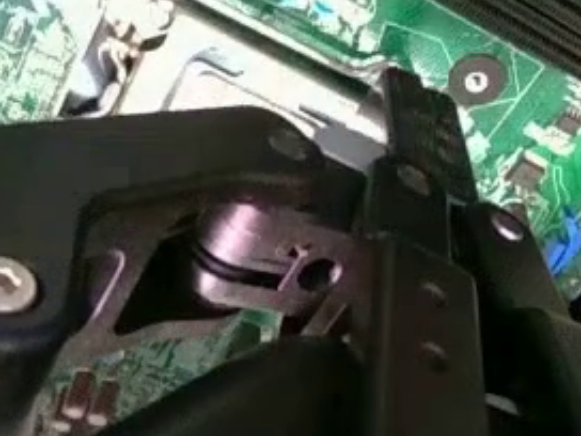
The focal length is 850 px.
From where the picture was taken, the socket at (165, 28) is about 17.1 cm away.
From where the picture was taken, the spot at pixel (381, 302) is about 8.9 cm away.
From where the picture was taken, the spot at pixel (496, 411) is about 9.3 cm away.
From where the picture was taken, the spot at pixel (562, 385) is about 8.9 cm away.
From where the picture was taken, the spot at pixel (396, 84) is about 14.8 cm away.
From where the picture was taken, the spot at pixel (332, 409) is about 8.2 cm away.
